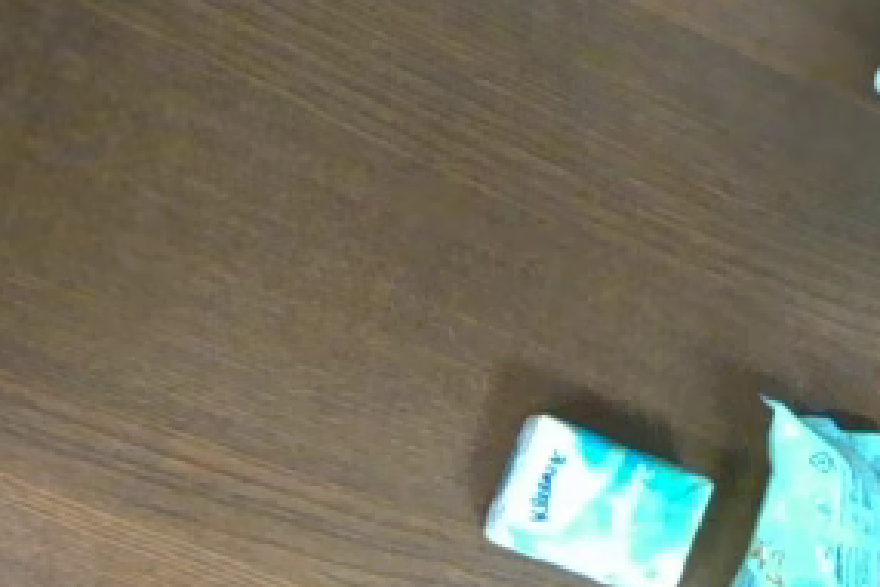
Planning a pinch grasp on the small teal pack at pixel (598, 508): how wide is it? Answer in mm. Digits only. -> 51
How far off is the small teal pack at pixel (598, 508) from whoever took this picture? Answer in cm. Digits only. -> 38.4
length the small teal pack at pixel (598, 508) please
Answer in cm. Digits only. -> 7.6
